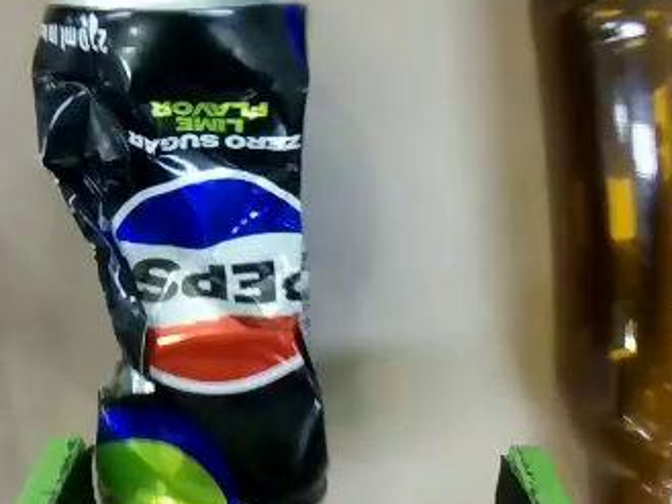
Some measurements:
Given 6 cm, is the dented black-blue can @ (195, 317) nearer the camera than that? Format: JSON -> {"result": false}
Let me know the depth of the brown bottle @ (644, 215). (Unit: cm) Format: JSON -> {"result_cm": 14.7}
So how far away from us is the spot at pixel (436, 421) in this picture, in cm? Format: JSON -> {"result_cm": 19.1}
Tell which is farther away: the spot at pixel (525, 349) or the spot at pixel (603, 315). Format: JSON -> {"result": "spot at pixel (525, 349)"}
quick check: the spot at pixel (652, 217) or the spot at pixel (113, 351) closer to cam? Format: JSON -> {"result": "spot at pixel (652, 217)"}
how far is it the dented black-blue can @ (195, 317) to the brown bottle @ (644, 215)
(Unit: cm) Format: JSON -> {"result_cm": 9.4}
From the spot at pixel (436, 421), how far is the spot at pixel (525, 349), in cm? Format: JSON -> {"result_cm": 3.0}
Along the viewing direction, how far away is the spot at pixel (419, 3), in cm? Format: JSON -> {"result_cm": 17.1}
